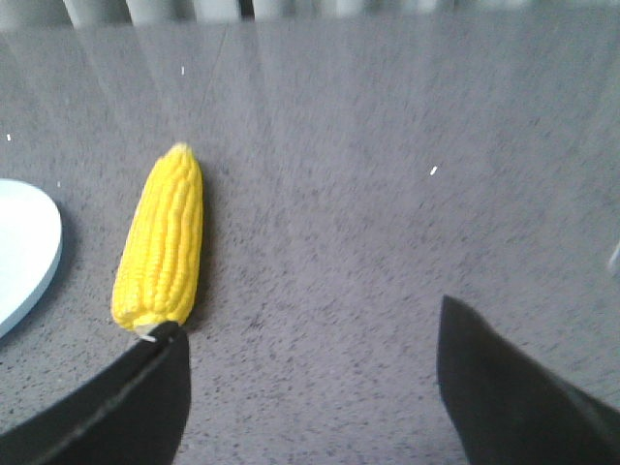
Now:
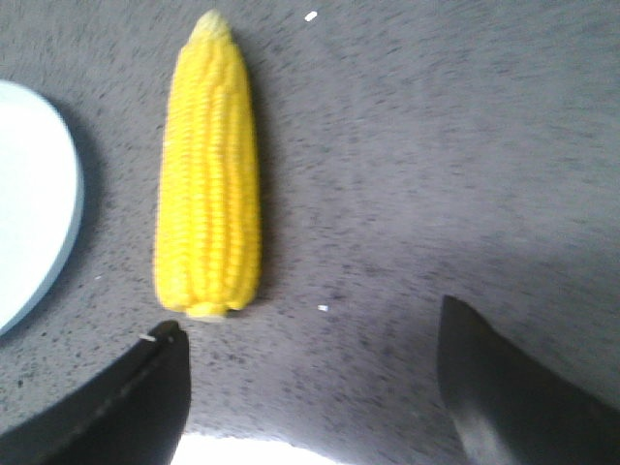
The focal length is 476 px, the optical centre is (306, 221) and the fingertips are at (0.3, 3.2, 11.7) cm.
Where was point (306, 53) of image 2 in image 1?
[247, 175]
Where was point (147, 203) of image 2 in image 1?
[110, 266]
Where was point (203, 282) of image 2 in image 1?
[152, 292]
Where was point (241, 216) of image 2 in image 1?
[186, 256]
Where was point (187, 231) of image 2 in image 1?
[144, 260]
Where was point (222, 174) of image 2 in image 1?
[176, 227]
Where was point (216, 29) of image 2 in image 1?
[185, 150]
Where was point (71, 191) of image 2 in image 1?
[52, 249]
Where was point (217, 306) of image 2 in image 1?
[159, 316]
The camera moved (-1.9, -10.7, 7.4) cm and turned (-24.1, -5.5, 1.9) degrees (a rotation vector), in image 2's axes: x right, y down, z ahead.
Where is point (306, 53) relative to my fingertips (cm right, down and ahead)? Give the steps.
Same point in image 1: (247, 175)
Lens distortion: small
With the camera's turn undone = (247, 175) rotated by (24.1, 5.5, -1.9) degrees = (283, -47)
Disparity in y = -47 - 53 = -100 px
Pixels from centre = -47 - 221 = -268 px
Depth = (focal length * move down - pixels from centre * move ahead) / disparity = (476 * (-10.7) - (-268) * 7.4) / (-100) = (-5093.2 - (-1983.2)) / (-100) = -3110 / (-100) = 31.1 cm
Right of the camera = (x - centre x) * depth / focal length = (306 - 306) * 31.1 / 476 = 0.0 cm
Down from the camera = (y - centre y) * depth / focal length = (53 - 221) * 31.1 / 476 = -11.0 cm
From the fingertips = (right, down, depth) - fingertips = (0.0, -11.0, 31.1) - (0.3, 3.2, 11.7) = (-0.3, -14.2, 19.4) cm
Is that point where the fingertips would close? no
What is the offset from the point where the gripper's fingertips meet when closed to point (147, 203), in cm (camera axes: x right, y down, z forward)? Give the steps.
Same point in image 1: (110, 266)
Lens distortion: small
With the camera's turn undone = (110, 266) rotated by (24.1, 5.5, -1.9) degrees = (152, 68)
Disparity in y = 68 - 203 = -135 px
Pixels from centre = 68 - 221 = -153 px
Depth = (focal length * move down - pixels from centre * move ahead) / disparity = (476 * (-10.7) - (-153) * 7.4) / (-135) = (-5093.2 - (-1132.2)) / (-135) = -3961 / (-135) = 29.3 cm
Right of the camera = (x - centre x) * depth / focal length = (147 - 306) * 29.3 / 476 = -9.8 cm
Down from the camera = (y - centre y) * depth / focal length = (203 - 221) * 29.3 / 476 = -1.1 cm
From the fingertips = (right, down, depth) - fingertips = (-9.8, -1.1, 29.3) - (0.3, 3.2, 11.7) = (-10.1, -4.3, 17.6) cm
Is that point where the fingertips would close? no
